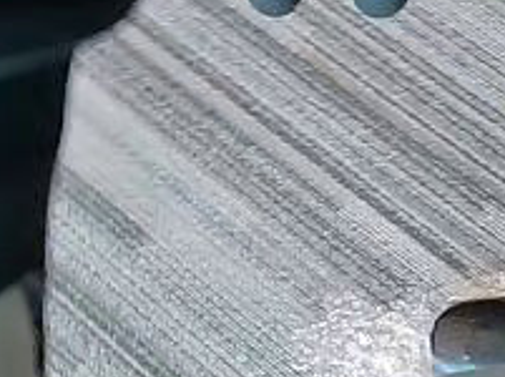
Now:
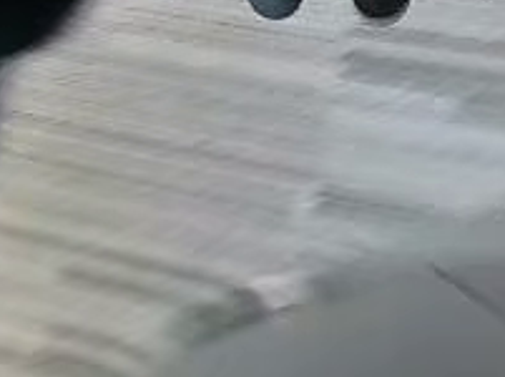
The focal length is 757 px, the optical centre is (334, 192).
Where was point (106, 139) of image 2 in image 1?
out of view
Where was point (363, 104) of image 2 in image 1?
hidden
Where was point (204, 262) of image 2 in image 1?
out of view
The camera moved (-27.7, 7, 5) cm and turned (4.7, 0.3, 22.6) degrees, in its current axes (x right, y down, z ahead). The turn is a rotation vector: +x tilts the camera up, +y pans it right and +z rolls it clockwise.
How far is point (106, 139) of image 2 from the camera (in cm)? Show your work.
Match in image 1: out of view, so can't triangulate
Depth by eye ≈ 64.4 cm
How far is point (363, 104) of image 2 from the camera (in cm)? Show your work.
Match in image 1: hidden, so can't triangulate
Depth by eye ≈ 58.7 cm
